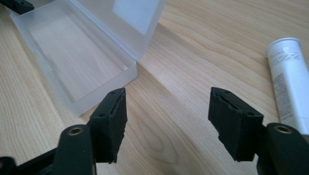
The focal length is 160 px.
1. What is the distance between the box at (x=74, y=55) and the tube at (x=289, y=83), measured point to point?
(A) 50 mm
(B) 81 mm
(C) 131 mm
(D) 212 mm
D
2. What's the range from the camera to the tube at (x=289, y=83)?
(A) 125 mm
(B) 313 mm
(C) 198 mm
A
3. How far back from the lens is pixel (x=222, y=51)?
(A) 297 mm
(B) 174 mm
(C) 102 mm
B
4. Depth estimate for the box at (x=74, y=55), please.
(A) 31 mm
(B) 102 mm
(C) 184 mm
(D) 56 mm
C
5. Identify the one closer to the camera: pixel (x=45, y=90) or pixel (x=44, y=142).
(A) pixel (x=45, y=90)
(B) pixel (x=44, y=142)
B
